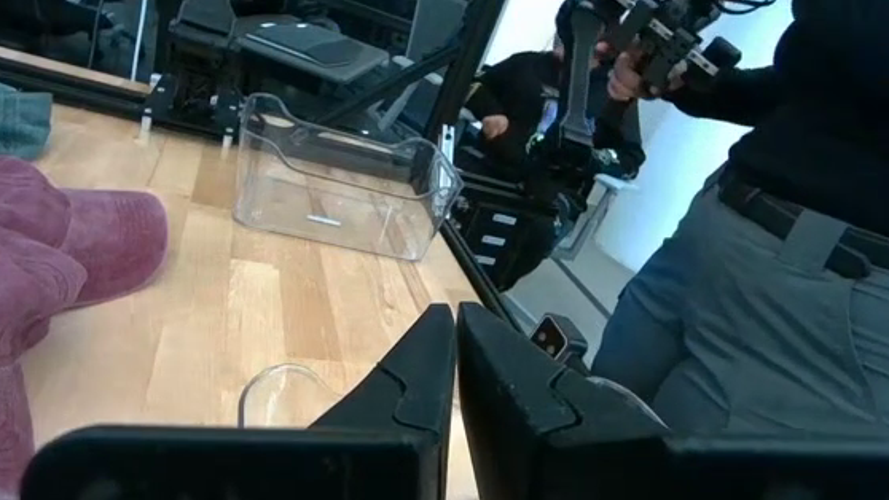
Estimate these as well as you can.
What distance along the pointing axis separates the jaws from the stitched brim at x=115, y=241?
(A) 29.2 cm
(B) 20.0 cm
A
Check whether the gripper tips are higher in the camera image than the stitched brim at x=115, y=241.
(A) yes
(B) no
B
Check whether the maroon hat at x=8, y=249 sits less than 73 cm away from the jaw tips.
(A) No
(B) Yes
B
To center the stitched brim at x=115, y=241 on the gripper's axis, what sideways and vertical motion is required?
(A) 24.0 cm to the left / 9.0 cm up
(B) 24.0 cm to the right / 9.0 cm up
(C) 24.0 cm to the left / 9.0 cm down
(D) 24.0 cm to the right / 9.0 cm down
C
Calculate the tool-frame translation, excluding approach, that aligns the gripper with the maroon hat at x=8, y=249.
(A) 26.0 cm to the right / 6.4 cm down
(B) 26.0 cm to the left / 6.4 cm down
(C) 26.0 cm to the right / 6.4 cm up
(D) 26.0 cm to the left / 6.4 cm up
B
